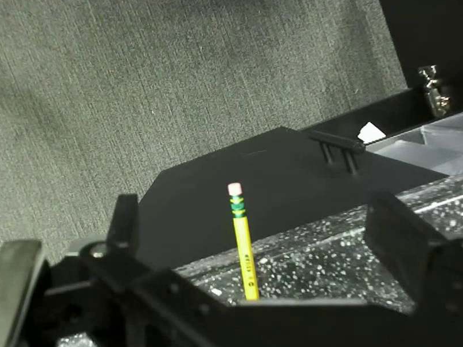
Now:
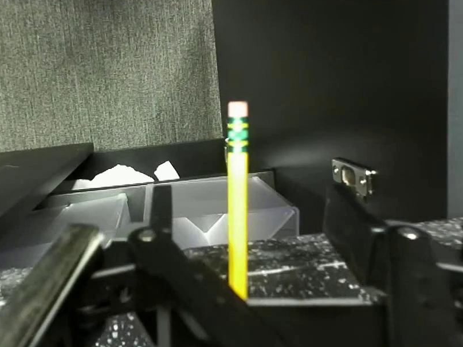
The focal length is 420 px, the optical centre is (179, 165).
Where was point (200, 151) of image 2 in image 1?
[391, 107]
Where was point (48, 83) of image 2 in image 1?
[218, 87]
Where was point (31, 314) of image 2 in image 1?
on the gripper
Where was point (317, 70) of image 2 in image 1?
out of view
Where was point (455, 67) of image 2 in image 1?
out of view
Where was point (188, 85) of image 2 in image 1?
[349, 52]
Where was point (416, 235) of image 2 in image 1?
on the gripper
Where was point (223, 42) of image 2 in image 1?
out of view
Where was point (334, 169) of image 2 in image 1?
out of view
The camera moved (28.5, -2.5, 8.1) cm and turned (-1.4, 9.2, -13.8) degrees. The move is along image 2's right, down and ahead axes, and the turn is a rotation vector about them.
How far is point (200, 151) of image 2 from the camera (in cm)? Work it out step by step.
Same point in image 1: (391, 107)
Lens distortion: small
Corrected for the turn = (391, 107) rotated by (1.4, -9.2, 13.8) degrees = (321, 142)
Parallax in x = 321 - 200 = 121 px
Pixels from centre = 321 - 179 = 142 px
Depth = (focal length · move right - pixels from centre · move ahead) / parallax = (420 · 28.5 - 142 · 8.1) / 121 = (11970 - 1150.2) / 121 = 10819.8 / 121 = 89.4 cm
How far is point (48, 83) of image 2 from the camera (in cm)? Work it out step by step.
Same point in image 1: (218, 87)
Lens distortion: small
Corrected for the turn = (218, 87) rotated by (1.4, -9.2, 13.8) degrees = (170, 80)
Parallax in x = 170 - 48 = 122 px
Pixels from centre = 170 - 179 = -9 px
Depth = (focal length · move right - pixels from centre · move ahead) / parallax = (420 · 28.5 - (-9) · 8.1) / 122 = (11970 - (-72.9)) / 122 = 12042.9 / 122 = 98.7 cm
